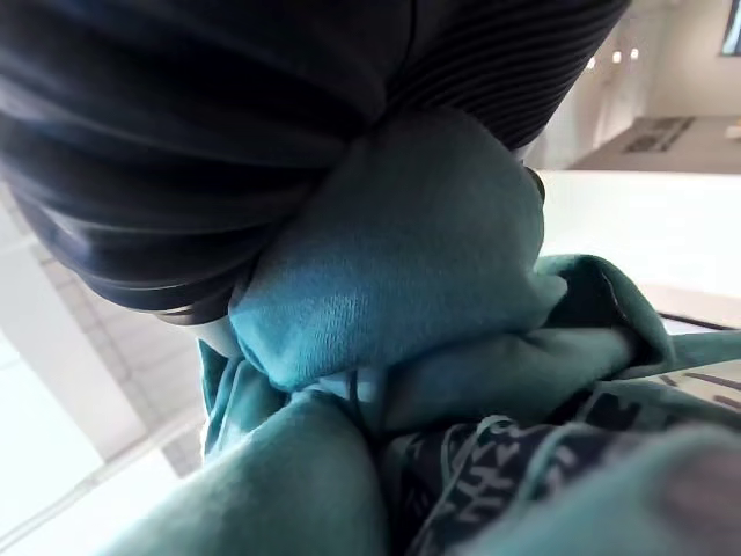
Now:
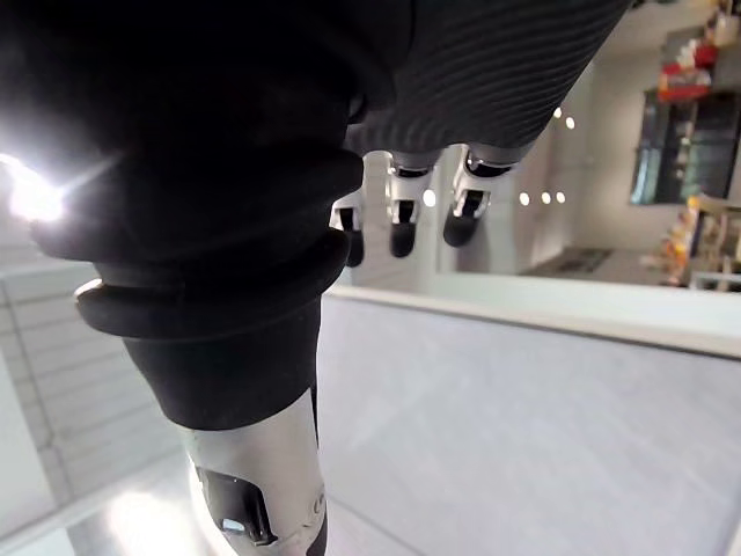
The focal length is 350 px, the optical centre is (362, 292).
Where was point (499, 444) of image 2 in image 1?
hidden
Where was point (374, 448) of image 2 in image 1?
hidden
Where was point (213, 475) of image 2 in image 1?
moved
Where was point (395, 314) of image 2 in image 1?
hidden
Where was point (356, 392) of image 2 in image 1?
hidden
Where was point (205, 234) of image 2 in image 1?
on the gripper
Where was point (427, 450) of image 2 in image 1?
hidden
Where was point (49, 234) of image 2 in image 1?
moved
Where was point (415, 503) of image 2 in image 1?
hidden
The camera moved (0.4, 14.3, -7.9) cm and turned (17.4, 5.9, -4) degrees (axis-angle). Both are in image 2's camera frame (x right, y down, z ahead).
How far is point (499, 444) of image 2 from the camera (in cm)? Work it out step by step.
Same point in image 1: hidden, so can't triangulate
Depth by eye ~ 71.9 cm
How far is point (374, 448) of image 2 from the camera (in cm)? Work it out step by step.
Same point in image 1: hidden, so can't triangulate
Depth by eye ~ 97.1 cm
